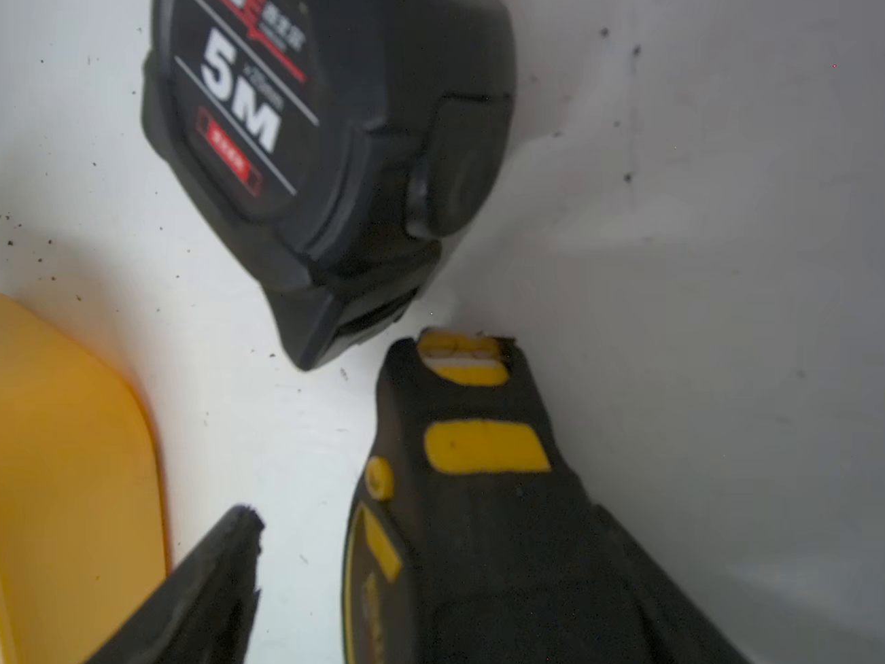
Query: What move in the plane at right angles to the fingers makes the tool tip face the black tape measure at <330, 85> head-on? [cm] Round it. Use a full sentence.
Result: The planar move that aligns the end effector with the black tape measure at <330, 85> is 1 cm to the left and 8 cm up.
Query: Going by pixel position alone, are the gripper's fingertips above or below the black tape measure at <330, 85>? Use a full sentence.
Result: In the photo, the gripper's fingertips are below the black tape measure at <330, 85>.
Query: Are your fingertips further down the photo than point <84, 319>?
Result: Yes.
